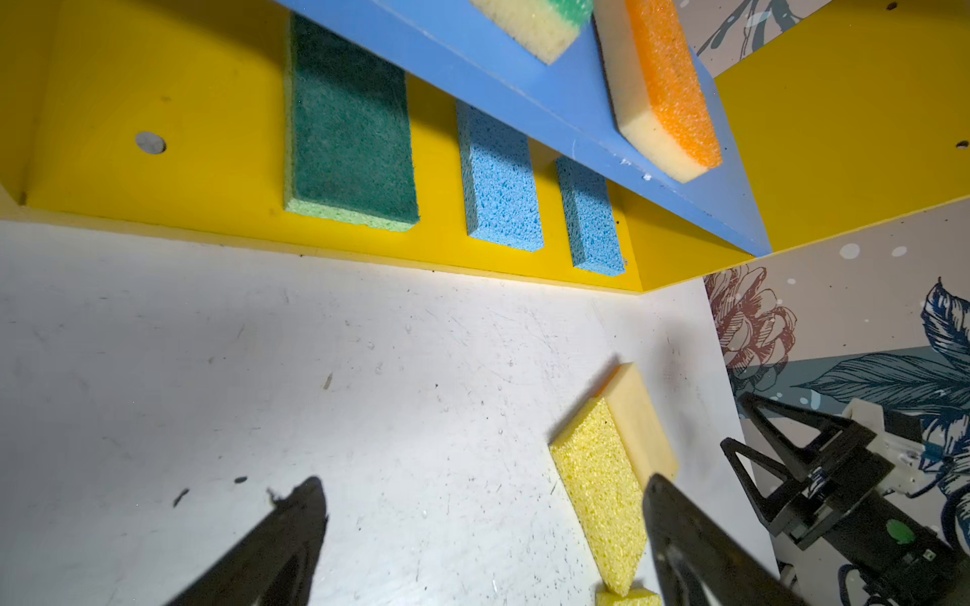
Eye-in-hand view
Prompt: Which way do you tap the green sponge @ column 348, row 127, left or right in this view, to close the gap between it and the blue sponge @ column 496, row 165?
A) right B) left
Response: A

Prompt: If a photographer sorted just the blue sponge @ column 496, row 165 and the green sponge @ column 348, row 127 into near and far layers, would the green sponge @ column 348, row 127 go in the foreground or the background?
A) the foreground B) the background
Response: A

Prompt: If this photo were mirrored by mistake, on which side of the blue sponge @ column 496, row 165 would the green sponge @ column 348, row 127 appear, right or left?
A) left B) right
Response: B

